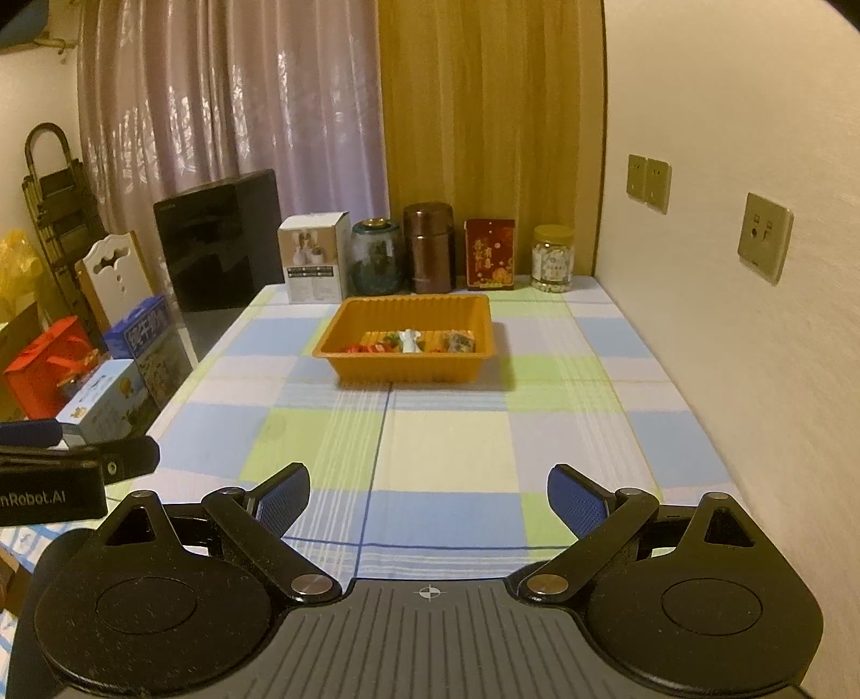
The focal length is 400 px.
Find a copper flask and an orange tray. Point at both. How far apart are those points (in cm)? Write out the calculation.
Copper flask: at (428, 224), depth ≈ 80.7 cm
Orange tray: at (428, 312), depth ≈ 74.2 cm
Gap across the image ≈ 20.0 cm
Depth gap = 80.7 - 74.2 = 6.5 cm
Distance = √(gap across the image² + depth gap²) = √(20.0² + 6.5²) = 21.0 cm
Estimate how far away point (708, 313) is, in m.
0.48
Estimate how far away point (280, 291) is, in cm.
95.4
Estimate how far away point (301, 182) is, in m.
1.59
